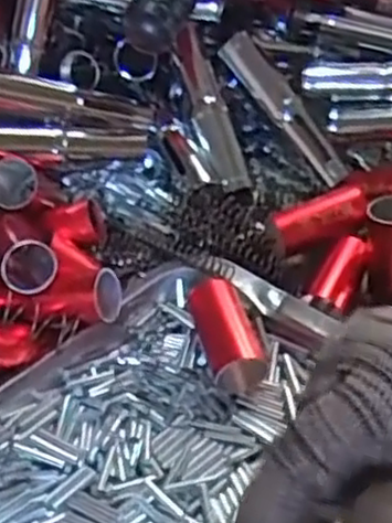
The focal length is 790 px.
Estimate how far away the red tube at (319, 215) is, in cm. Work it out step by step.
Opposite edges: (276, 238), (366, 199)
Physical span ≈ 6.3 cm
Span in pixels = √((366 − 276)² + (238 − 199)²) = 98 px
Distance from the camera = focal length × physical span / span in pixels = 790 × 6.3 / 98 = 50.8 cm
